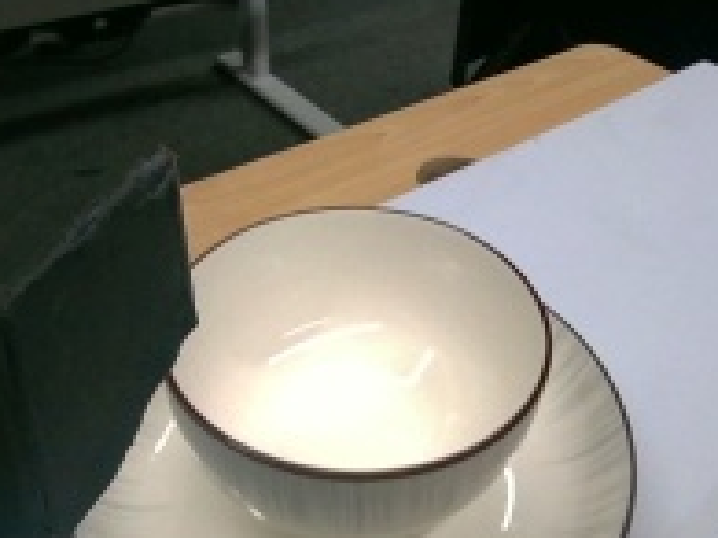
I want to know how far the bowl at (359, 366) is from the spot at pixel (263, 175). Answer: ~197 millimetres
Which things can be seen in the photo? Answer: A cream bowl with a dark rim sits on a matching plate, with a dark gripper finger at the left, a white sheet, a wooden table, and a dark floor with a metal table leg behind.
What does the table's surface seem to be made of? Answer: Light wood or wood laminate
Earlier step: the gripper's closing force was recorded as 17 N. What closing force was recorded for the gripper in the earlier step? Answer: 17 N
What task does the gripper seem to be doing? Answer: Handling or placing tableware
